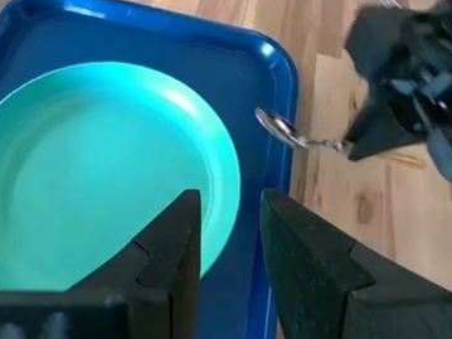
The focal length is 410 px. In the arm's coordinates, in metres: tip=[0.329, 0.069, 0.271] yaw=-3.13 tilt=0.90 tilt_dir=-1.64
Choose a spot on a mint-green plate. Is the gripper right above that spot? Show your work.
Mint-green plate: pixel (103, 139)
Where the gripper would land: (180, 332)
Offset right in the picture: about -0.083 m
Offset up in the picture: about 0.180 m
Picture right, in the arm's axes = (cos(yaw), sin(yaw)) = (cos(-3.13), sin(-3.13)) = (-1.000, -0.012)
Picture up, in the arm's axes = (-sin(yaw), cos(yaw)) = (0.012, -1.000)
Move = offset right * picture right + offset up * picture up = -0.083 * (-1.000, -0.012) + 0.180 * (0.012, -1.000) = (0.085, -0.179) m
Goal = tip + move = (0.329, 0.069) + (0.085, -0.179) = (0.414, -0.110) m
Length of the move = sqrt(0.085^2 + (-0.179)^2) = 0.198 m
Lined up (within 0.02 m)? 0.198 >= 0.02, so no
